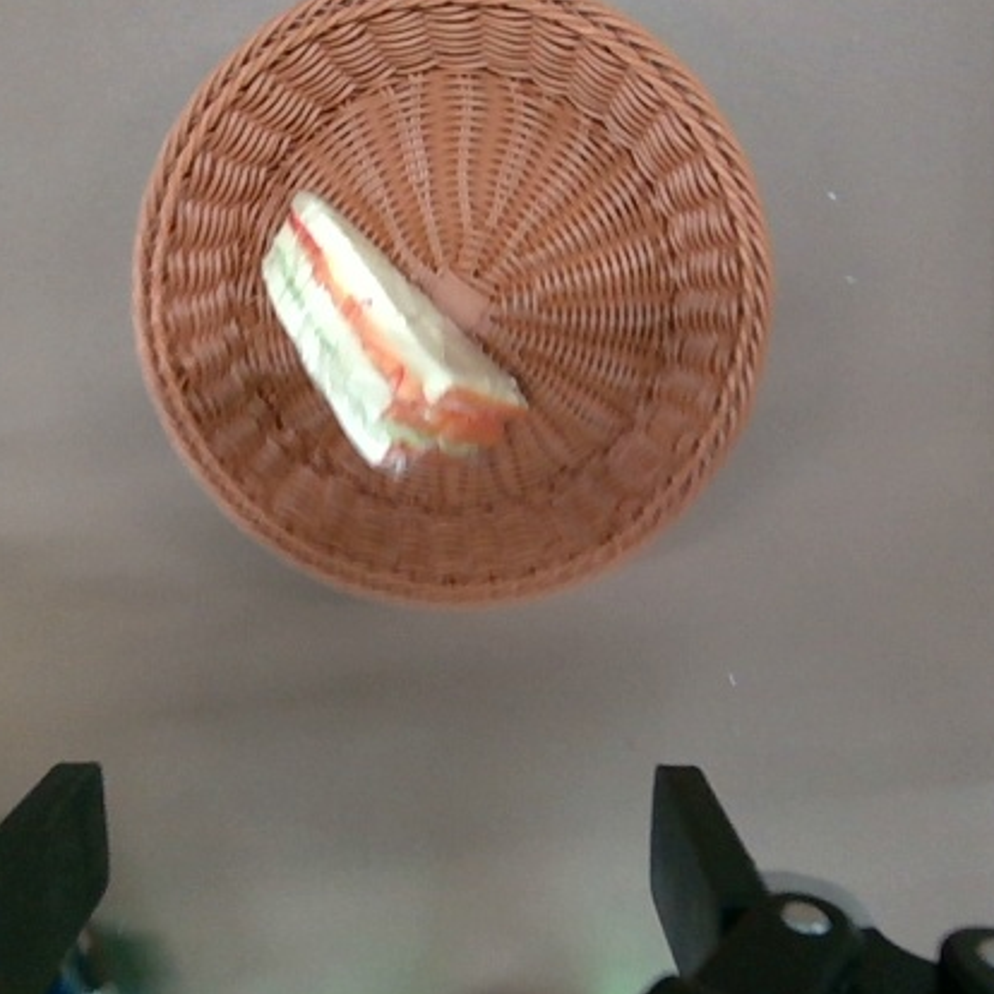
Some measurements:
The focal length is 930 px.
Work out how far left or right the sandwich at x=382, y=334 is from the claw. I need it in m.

Just about 0.016m to the left.

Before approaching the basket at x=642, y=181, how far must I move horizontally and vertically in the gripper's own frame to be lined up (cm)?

It's 10.3cm to the right and 14.6cm up.

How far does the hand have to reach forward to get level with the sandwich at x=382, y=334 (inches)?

About 9.3in, forward only.

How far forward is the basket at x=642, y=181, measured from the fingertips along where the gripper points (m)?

Roughly 0.308m ahead of the tips.

